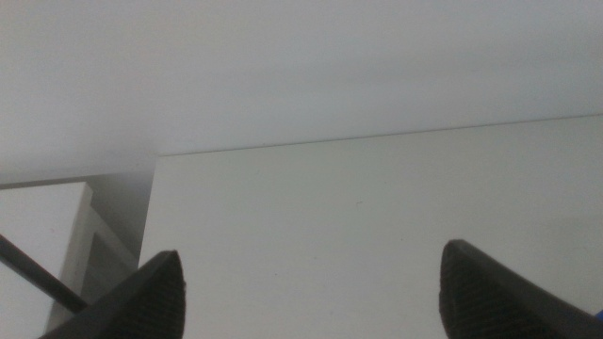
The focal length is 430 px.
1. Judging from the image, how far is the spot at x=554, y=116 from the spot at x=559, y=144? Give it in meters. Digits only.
0.050
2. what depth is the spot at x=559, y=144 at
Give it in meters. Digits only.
0.618
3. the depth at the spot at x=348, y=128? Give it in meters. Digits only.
0.633
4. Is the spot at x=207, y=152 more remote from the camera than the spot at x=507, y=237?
yes
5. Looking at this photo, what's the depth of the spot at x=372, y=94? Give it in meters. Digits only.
0.583
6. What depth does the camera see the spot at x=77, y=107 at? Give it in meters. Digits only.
0.566
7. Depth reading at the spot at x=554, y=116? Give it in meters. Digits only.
0.641
